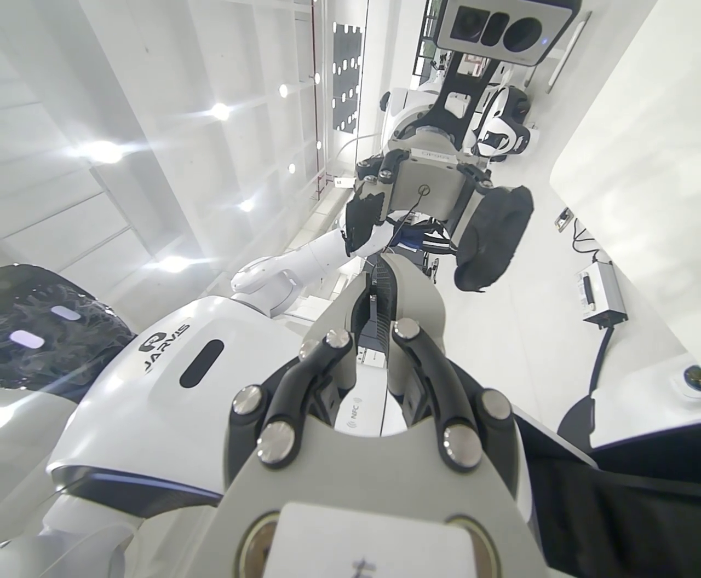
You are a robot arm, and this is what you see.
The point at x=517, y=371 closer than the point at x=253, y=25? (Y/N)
Y
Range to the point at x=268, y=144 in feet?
That's 18.4ft.
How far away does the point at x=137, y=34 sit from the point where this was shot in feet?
Close to 10.6ft.
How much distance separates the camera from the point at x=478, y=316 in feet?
I'd estimate 7.7ft.
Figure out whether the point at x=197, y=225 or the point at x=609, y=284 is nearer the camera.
Closer: the point at x=609, y=284
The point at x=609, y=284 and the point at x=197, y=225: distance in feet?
The distance is about 18.6ft.
